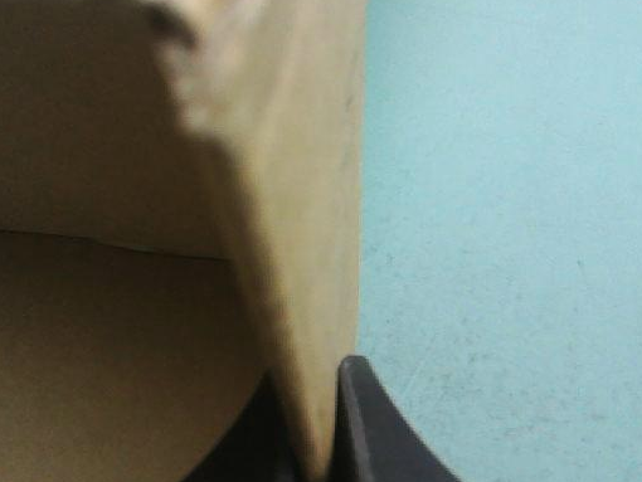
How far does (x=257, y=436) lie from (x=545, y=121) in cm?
29.8

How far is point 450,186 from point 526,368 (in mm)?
98

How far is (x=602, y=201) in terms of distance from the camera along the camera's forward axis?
0.309 meters

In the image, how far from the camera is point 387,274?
0.286m

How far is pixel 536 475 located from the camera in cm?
23.8

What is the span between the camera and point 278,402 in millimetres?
97

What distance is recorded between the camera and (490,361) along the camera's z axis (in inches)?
10.34

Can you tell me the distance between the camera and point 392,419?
0.308 ft

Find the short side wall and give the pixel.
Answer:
(291,152)

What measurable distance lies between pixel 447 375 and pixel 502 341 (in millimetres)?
30

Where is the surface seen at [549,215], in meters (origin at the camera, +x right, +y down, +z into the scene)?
(0.111, -0.012, 0.304)

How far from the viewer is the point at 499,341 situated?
0.878 feet

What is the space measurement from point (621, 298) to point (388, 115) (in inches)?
5.87

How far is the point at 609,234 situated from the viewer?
0.298 meters

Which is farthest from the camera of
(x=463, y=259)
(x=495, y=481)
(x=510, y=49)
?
(x=510, y=49)

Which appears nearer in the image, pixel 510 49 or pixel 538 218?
pixel 538 218

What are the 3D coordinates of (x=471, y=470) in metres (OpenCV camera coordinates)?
(0.057, 0.087, 0.239)

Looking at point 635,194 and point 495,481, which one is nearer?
point 495,481
